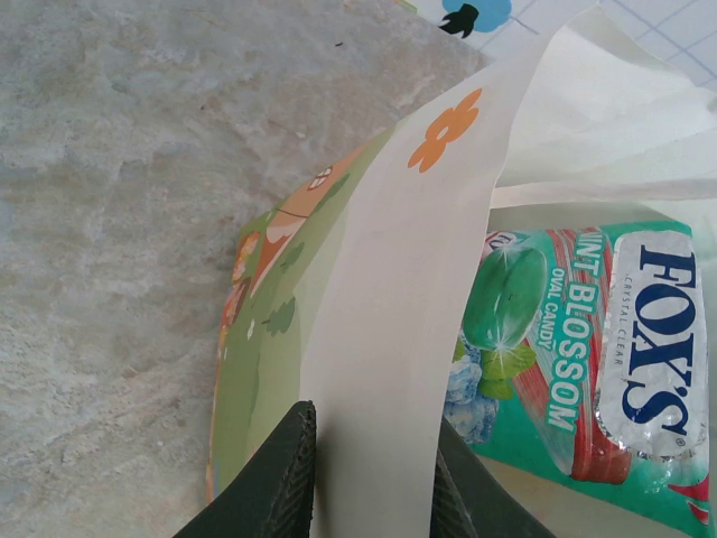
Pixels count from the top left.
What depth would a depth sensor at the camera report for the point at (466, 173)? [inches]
Estimated at 3.5 inches.
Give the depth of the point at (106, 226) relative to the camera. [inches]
Approximately 11.5 inches.
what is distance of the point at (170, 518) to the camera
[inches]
That's 10.6 inches.
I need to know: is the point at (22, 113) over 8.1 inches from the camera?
yes
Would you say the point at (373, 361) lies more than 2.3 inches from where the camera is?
yes
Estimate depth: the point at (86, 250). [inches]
The camera is 11.2 inches from the point at (86, 250).
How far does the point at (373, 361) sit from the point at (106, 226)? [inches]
10.7 inches
